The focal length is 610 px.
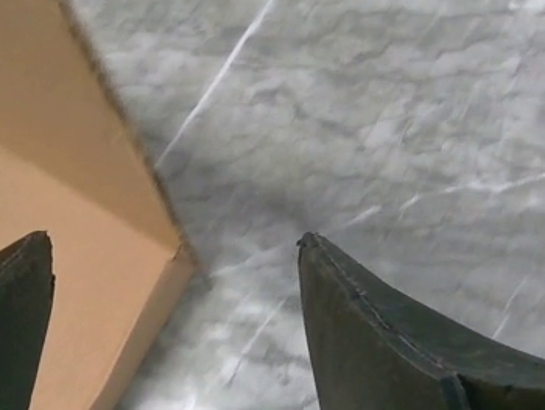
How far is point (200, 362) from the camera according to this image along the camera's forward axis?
0.241 meters

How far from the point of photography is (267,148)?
24.9cm

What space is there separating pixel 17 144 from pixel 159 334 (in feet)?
0.318

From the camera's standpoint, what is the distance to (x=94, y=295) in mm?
250

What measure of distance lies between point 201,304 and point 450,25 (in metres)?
0.147

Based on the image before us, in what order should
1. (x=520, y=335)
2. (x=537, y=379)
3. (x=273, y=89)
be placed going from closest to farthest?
(x=537, y=379) < (x=520, y=335) < (x=273, y=89)

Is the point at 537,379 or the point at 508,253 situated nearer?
the point at 537,379

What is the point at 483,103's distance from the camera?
0.790 feet

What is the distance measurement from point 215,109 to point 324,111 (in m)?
0.045

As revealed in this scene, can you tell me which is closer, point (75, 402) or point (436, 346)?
point (436, 346)

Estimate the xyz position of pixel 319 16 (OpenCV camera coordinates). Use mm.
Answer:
(19, -78, 254)

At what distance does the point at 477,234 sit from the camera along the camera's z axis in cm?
23.5

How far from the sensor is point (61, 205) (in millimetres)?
257

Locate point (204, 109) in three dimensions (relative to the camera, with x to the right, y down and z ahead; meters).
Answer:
(-0.029, -0.040, 0.255)

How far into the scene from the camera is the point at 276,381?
23.6cm

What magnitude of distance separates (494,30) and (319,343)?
0.166m

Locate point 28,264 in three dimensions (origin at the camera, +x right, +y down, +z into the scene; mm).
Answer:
(-51, 13, 124)

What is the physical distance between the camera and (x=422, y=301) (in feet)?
0.767

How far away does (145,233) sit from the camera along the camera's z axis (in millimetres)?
247

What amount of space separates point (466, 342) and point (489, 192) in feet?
0.522

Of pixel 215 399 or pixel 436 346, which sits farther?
pixel 215 399

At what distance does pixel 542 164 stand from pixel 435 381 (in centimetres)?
18.7

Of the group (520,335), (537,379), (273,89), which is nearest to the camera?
(537,379)
